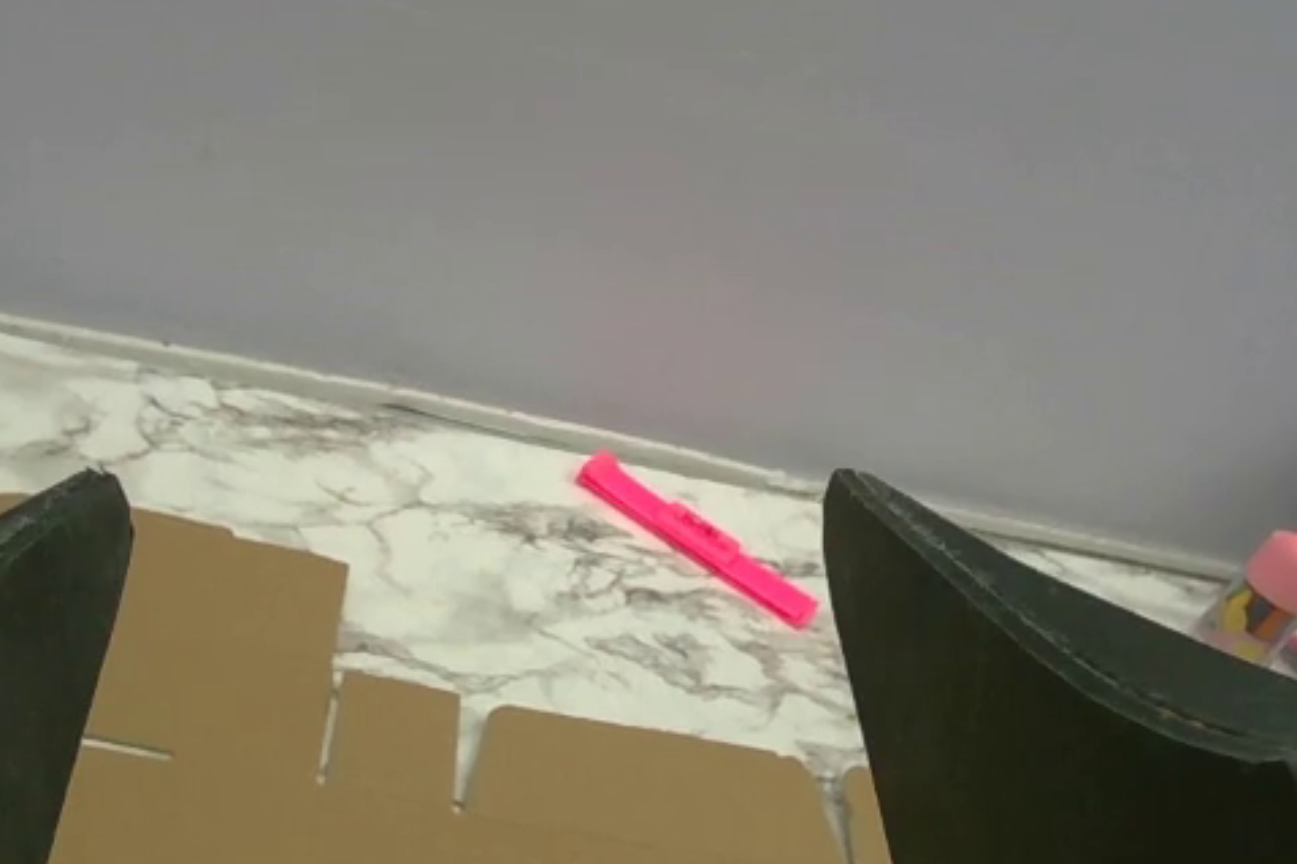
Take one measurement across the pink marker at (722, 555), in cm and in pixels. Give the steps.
Real size ≈ 16.0 cm
Endpoints: (584, 462), (811, 615)
Apparent size = √((811 − 584)² + (615 − 462)²) = 274 px
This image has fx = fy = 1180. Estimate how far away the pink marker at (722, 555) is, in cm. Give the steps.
Depth = focal length × real size / apparent size = 1180 × 16.0 / 274 = 68.9 cm
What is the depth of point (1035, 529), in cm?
84.5
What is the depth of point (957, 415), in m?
0.80
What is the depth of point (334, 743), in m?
0.50
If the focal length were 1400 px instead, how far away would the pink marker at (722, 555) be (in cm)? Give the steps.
Depth = focal length × real size / apparent size = 1400 × 16.0 / 274 = 81.8 cm
